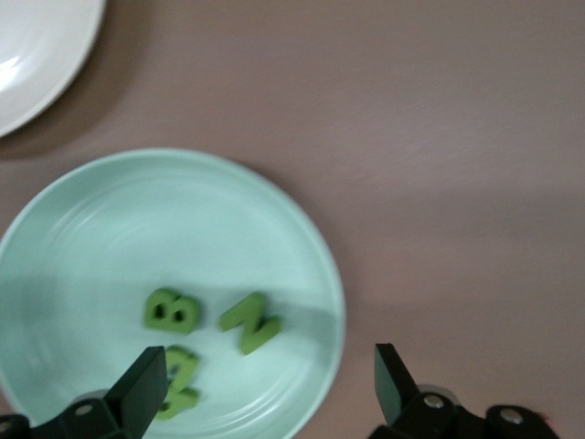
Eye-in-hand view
The in-plane displacement between the gripper axis and the green plate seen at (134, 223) amounts to 3.3 in to the left and 2.1 in up.
The distance between the lens and the green plate is 8.2 in.
